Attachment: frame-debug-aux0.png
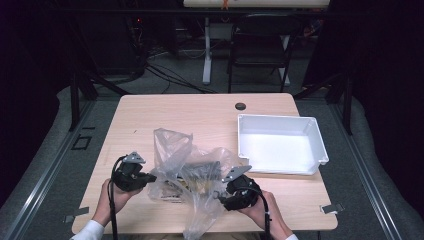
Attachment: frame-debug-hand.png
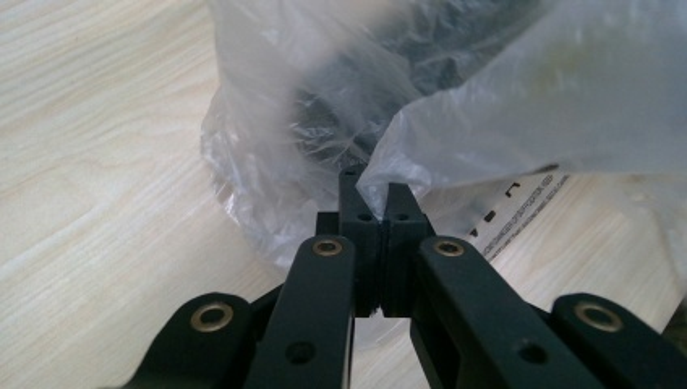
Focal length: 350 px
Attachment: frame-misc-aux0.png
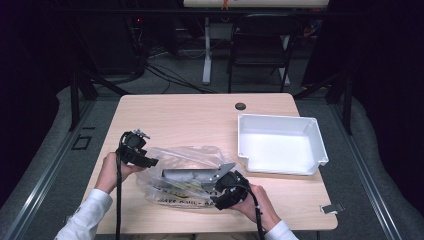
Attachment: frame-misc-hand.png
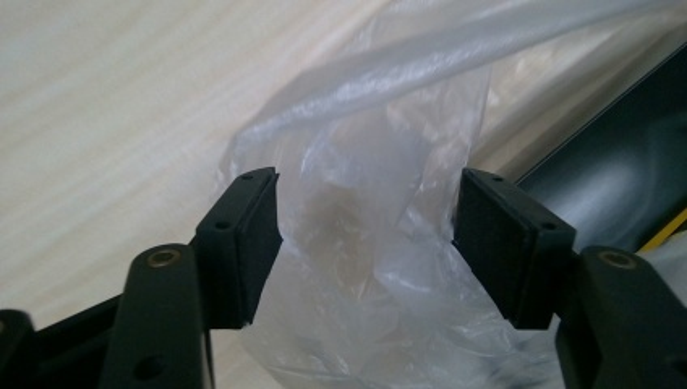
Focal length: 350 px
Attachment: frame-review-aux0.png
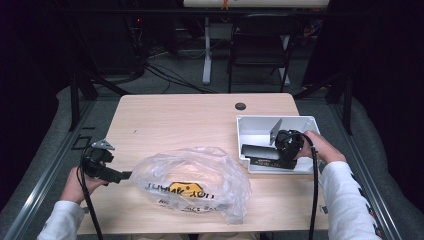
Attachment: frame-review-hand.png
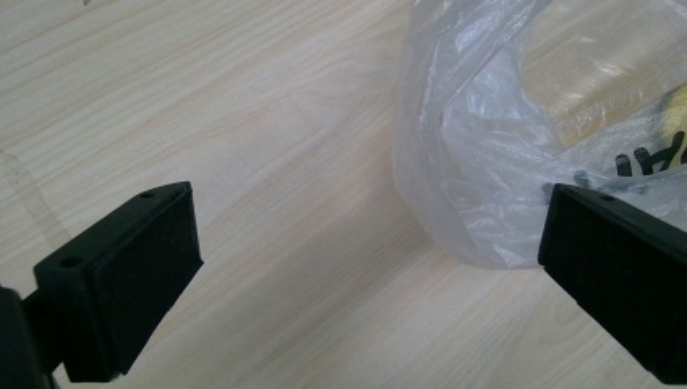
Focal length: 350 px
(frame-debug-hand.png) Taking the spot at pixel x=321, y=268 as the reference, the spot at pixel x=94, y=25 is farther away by 12 cm.
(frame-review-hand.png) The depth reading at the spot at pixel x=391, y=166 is 20 cm.
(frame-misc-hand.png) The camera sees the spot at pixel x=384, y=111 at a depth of 19 cm.
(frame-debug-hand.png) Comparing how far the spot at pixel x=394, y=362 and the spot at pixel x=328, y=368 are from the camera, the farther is the spot at pixel x=394, y=362.
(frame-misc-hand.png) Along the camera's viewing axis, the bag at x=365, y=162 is 19 cm out.
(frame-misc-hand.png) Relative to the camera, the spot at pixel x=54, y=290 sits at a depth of 17 cm.
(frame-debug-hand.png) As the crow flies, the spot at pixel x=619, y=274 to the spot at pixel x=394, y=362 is 13 cm.
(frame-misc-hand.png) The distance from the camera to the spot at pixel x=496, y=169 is 19 cm.
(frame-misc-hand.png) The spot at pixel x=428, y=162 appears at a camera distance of 19 cm.
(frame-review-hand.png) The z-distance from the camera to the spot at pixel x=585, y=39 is 23 cm.
